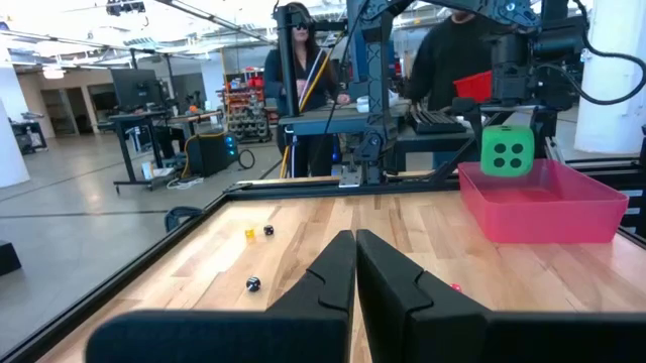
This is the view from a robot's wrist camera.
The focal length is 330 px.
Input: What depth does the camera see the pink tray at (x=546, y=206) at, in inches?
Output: About 18.0 in.
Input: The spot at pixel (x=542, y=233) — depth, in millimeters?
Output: About 474 mm.
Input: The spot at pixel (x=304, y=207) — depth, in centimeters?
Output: About 72.5 cm.
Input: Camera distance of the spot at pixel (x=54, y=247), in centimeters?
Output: About 283.9 cm.
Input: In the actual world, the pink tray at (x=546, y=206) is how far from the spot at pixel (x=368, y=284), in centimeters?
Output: About 47.8 cm.
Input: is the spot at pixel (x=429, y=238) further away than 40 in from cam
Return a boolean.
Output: False
